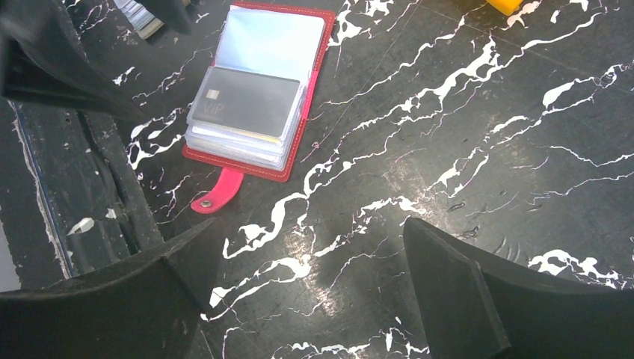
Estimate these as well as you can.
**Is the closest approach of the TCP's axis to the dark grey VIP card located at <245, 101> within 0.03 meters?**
No

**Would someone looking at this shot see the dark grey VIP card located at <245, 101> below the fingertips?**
No

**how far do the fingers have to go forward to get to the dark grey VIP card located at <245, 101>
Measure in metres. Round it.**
Around 0.15 meters

